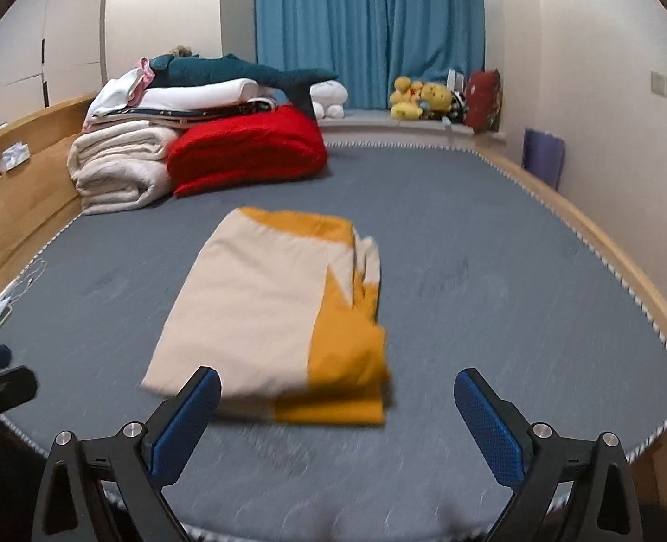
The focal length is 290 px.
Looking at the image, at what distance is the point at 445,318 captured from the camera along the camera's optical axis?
0.423m

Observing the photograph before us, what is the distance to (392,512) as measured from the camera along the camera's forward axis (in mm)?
207

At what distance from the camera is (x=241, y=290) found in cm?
37.7

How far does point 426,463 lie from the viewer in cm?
24.8

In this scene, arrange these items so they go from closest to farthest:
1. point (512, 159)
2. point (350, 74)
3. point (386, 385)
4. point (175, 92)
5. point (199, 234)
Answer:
1. point (386, 385)
2. point (199, 234)
3. point (175, 92)
4. point (512, 159)
5. point (350, 74)

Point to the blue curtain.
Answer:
[368,31]

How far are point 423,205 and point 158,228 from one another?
0.788 metres

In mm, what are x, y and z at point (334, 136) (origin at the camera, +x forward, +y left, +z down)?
(1361, -5, -689)

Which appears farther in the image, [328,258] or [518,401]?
[328,258]

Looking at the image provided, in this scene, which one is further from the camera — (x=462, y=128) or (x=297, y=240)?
(x=462, y=128)

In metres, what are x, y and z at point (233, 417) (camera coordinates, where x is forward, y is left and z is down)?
(0.301, 0.122, 0.175)

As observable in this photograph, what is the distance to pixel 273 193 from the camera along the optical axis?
897 millimetres

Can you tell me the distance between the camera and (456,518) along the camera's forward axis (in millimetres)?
189

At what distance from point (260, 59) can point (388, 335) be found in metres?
2.059

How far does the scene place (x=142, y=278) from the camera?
1.798 ft

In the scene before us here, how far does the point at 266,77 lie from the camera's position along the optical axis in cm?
91.9

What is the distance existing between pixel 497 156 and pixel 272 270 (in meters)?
1.273

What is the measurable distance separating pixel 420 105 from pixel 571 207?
94.5cm
